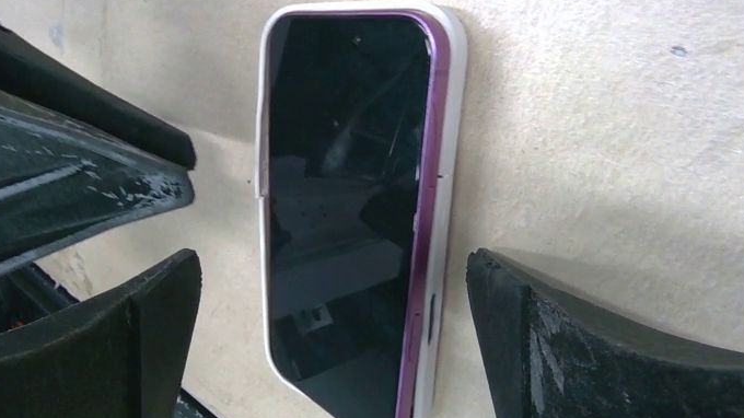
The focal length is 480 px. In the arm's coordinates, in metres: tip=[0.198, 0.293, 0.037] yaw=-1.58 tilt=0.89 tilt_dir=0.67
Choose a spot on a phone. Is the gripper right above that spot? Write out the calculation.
Phone: at (348, 192)
Spot straight below the gripper: (352, 250)
Offset right in the picture ≈ -0.001 m
Offset up in the picture ≈ 0.020 m
Picture right, in the arm's axes = (cos(yaw), sin(yaw)) = (cos(-1.58), sin(-1.58)) = (-0.009, -1.000)
Picture up, in the arm's axes = (-sin(yaw), cos(yaw)) = (1.000, -0.009)
Move = offset right × picture right + offset up × picture up = -0.001 × (-0.009, -1.000) + 0.020 × (1.000, -0.009) = (0.020, 0.001) m
New position = tip + move = (0.198, 0.293) + (0.020, 0.001) = (0.218, 0.294) m
Length of the move = √(0.020² + 0.001²) = 0.02002 m
Lined up (within 0.02 m)? 0.02002 ≥ 0.02, so no
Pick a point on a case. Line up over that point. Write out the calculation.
Case: at (450, 104)
Spot straight below the gripper: (352, 250)
Offset right in the picture ≈ 0.029 m
Offset up in the picture ≈ 0.048 m
Picture right, in the arm's axes = (cos(yaw), sin(yaw)) = (cos(-1.58), sin(-1.58)) = (-0.009, -1.000)
Picture up, in the arm's axes = (-sin(yaw), cos(yaw)) = (1.000, -0.009)
Move = offset right × picture right + offset up × picture up = 0.029 × (-0.009, -1.000) + 0.048 × (1.000, -0.009) = (0.048, -0.029) m
New position = tip + move = (0.198, 0.293) + (0.048, -0.029) = (0.246, 0.264) m
Length of the move = √(0.048² + (-0.029)²) = 0.056 m
Lined up already (within 0.02 m)? 0.056 ≥ 0.02, so no
